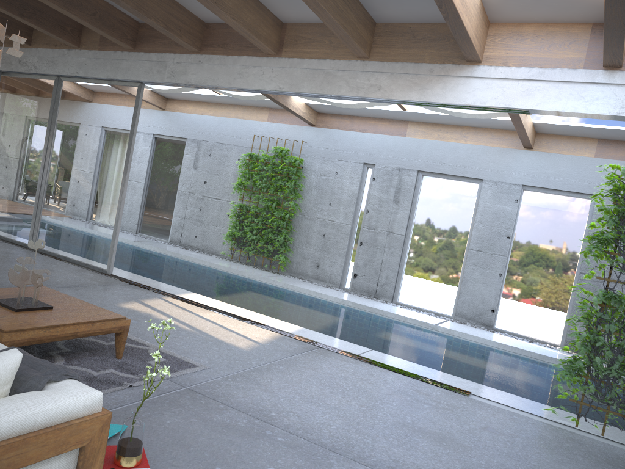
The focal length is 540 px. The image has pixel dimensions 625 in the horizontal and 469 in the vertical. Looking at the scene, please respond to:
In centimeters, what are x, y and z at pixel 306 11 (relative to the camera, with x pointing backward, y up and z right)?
(-580, 239, -6)

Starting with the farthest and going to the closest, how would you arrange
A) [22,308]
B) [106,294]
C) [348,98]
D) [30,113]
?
[30,113]
[106,294]
[348,98]
[22,308]

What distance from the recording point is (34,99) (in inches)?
342

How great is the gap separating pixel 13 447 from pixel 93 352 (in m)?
2.41

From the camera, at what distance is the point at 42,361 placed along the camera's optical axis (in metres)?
2.54

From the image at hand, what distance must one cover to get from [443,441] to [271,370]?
5.25 feet

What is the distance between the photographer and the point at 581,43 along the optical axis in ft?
15.5

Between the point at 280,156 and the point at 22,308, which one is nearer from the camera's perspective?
the point at 22,308

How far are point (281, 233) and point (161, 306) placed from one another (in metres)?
4.76

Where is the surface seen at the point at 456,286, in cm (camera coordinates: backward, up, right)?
(-950, -90, 252)

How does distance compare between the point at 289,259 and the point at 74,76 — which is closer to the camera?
the point at 74,76

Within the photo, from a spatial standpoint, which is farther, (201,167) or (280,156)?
(201,167)

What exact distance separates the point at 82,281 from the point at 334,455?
4.75m

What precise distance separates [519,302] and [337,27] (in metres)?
5.90

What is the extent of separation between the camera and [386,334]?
7538mm

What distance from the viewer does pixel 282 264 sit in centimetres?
1097

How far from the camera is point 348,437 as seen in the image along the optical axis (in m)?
3.67

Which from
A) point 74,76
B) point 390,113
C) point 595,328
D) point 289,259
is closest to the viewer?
point 595,328

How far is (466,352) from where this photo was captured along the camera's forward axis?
290 inches

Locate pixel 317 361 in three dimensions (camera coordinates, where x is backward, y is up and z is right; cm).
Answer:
(-536, -125, 5)

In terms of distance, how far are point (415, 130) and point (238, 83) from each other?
14.6 ft

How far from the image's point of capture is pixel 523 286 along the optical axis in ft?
29.4

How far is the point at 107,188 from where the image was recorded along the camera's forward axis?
25.5 feet
